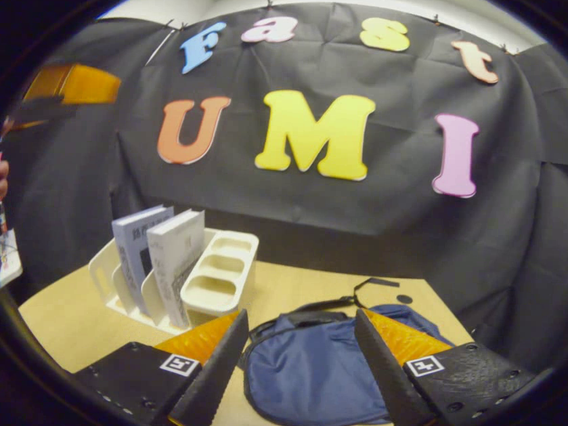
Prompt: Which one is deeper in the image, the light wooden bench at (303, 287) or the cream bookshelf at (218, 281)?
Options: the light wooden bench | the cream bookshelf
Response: the light wooden bench

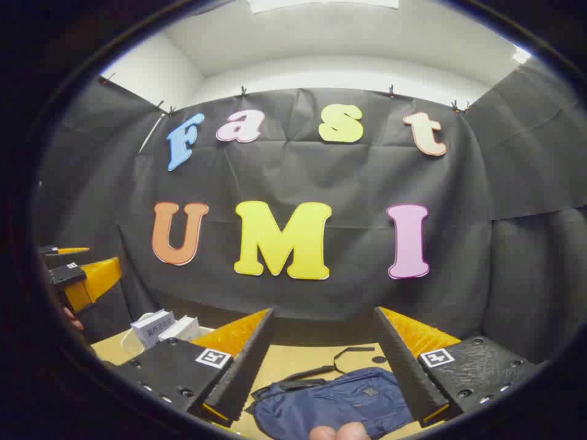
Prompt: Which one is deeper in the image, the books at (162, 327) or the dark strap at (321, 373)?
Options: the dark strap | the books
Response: the dark strap

